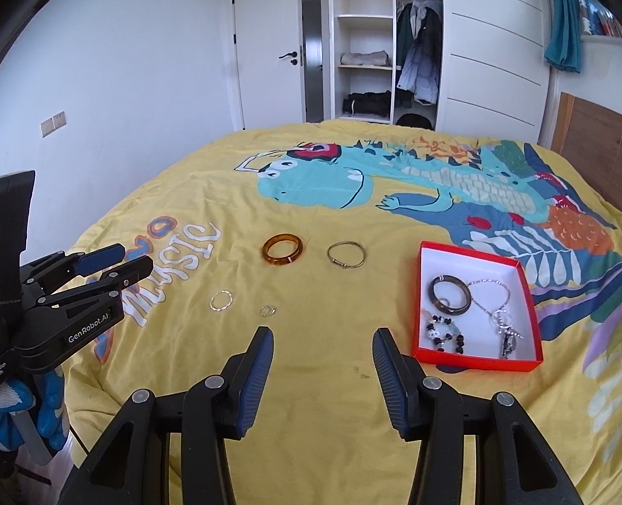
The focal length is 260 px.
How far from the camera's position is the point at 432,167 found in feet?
2.433

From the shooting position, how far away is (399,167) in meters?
0.738

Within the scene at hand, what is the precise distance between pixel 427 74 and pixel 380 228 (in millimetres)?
1332

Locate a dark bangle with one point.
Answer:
(449, 300)

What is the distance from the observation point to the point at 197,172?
82.0cm

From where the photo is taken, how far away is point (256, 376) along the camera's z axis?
7.9 centimetres

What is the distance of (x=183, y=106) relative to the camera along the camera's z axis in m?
1.630

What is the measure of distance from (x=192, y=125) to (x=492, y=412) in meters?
2.327

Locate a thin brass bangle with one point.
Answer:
(346,255)

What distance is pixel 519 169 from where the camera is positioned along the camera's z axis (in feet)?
2.372

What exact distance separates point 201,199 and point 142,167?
1.279m

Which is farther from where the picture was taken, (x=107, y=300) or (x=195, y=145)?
(x=195, y=145)

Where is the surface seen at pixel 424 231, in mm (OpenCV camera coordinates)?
(227, -44, 480)

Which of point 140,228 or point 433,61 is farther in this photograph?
point 433,61

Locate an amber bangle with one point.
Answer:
(283, 250)

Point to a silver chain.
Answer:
(489,300)

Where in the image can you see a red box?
(479,360)

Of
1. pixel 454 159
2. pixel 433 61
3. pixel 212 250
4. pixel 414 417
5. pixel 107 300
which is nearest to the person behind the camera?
pixel 414 417

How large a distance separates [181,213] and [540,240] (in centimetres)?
91.2

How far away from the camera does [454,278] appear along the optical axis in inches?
14.90

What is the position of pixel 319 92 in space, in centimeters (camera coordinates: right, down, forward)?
(5.6, -131.4, 180.6)

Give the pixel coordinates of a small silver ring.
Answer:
[267,311]

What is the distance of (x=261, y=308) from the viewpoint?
0.377 meters
